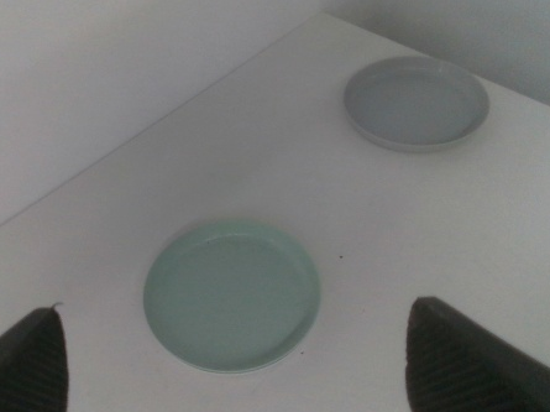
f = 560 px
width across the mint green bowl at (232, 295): 7.1 in
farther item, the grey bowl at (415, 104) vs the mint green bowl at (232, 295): The grey bowl
